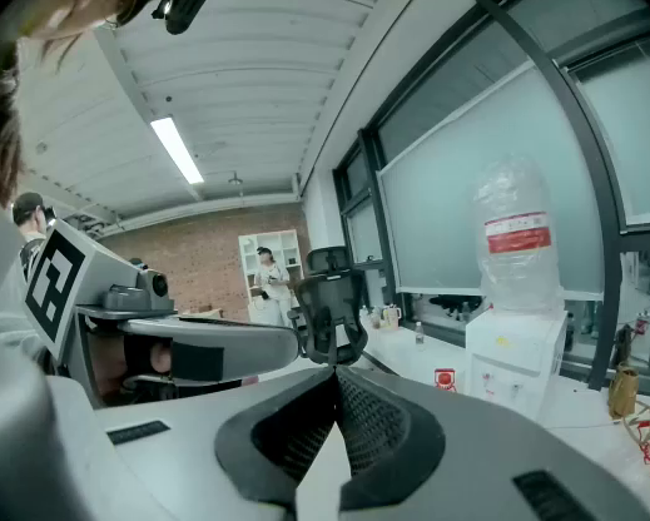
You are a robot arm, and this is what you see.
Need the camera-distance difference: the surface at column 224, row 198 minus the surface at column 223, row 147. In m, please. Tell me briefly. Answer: Roughly 1.10 metres farther from the camera.
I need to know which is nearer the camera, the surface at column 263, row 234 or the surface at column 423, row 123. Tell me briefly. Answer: The nearer one is the surface at column 423, row 123.
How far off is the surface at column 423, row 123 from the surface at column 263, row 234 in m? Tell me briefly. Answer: Just about 2.85 metres.
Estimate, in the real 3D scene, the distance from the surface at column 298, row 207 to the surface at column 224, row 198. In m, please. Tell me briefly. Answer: ~1.41 metres
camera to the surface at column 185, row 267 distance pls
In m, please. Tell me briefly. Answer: Around 3.06 metres.
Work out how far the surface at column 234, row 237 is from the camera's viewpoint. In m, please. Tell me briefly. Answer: I'd say 3.34 metres.
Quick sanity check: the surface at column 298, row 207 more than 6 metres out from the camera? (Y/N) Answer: N
